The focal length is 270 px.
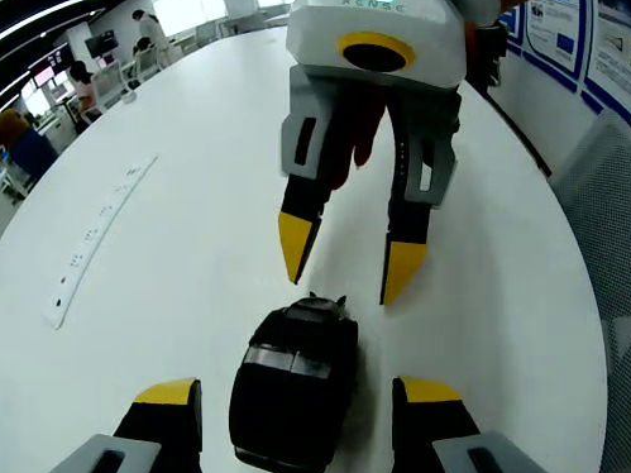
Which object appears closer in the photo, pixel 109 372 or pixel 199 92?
pixel 109 372

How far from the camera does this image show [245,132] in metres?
0.356

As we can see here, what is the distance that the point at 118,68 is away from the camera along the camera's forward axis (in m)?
1.759

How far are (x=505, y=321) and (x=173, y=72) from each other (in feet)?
4.017

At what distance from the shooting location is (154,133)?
42.1cm

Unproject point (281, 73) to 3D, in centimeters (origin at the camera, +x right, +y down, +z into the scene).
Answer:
(-7.5, -37.4, 53.0)

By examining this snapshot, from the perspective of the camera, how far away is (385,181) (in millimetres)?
259

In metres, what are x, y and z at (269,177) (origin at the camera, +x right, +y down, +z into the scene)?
(-0.048, -0.063, 0.280)

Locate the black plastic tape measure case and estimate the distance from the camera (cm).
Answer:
[295, 381], 8.3 cm

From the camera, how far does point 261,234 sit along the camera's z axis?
23.1cm

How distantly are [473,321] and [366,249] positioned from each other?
102 millimetres

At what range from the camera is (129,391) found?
14.6cm

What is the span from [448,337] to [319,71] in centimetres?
18.1

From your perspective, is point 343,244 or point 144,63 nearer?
point 343,244

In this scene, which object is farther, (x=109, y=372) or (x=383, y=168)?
(x=383, y=168)

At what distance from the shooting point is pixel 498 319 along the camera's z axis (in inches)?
6.29

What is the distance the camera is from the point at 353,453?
120mm

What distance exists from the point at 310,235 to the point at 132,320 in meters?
0.175
